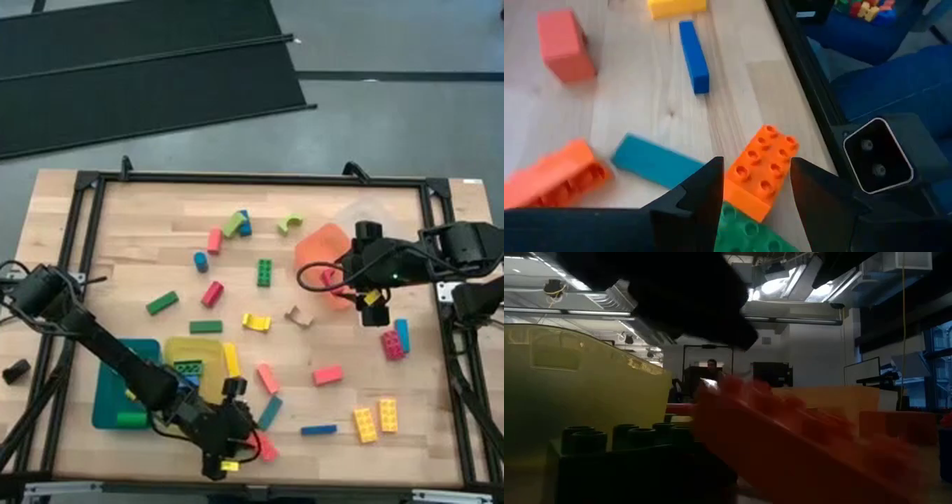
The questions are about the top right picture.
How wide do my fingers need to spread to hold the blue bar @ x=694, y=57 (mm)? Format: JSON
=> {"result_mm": 16}
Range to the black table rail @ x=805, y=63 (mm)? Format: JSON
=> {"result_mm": 232}
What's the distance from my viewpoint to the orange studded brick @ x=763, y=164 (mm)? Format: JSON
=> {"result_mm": 142}
